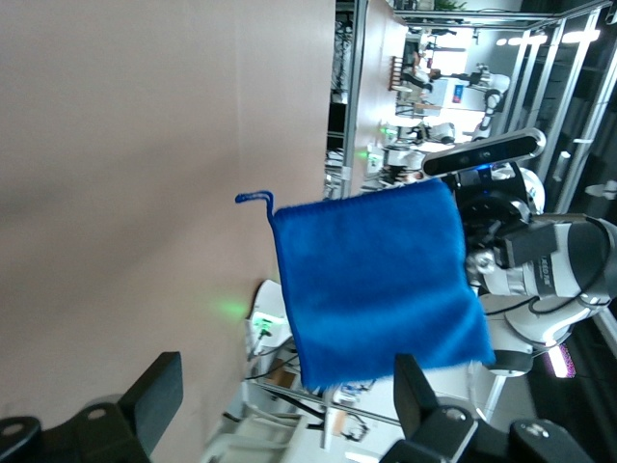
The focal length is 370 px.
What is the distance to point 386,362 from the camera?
11.06 inches

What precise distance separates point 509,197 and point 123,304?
527 mm

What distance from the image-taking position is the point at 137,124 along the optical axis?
0.52 meters

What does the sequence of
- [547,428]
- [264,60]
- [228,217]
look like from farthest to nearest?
[264,60], [228,217], [547,428]

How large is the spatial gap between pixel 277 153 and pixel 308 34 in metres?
0.40

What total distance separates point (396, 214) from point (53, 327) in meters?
0.42

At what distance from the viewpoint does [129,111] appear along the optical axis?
500 millimetres

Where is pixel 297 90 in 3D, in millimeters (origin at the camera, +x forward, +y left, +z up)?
(1101, 41, 430)

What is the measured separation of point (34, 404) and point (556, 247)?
0.59m

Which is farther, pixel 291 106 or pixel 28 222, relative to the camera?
pixel 291 106

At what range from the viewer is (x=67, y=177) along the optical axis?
426 mm

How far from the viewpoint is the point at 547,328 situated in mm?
452

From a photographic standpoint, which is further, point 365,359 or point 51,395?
point 51,395

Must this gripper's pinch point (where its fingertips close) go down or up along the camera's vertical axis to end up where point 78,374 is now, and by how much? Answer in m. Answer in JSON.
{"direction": "down", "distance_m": 0.120}

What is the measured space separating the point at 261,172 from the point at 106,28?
20.54 inches

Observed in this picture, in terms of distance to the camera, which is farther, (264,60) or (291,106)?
(291,106)

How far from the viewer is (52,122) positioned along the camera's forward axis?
0.40m

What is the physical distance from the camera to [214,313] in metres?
0.82

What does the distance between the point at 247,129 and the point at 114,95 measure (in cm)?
38.3

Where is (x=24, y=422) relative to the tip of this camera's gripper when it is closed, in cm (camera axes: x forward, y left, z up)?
(-6.3, 6.8, 1.1)

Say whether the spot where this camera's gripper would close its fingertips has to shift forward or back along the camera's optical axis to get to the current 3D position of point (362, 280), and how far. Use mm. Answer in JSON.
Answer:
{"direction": "forward", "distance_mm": 110}

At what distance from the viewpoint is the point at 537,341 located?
0.47 m

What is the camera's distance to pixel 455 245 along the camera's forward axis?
27.0cm

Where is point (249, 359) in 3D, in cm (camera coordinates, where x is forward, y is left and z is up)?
(106.0, 17.7, -35.1)

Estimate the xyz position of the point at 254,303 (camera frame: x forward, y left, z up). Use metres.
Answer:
(1.020, 0.154, -0.184)

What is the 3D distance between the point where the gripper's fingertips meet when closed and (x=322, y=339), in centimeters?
11.9

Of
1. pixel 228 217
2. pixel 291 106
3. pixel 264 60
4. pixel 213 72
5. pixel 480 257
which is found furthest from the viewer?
pixel 291 106
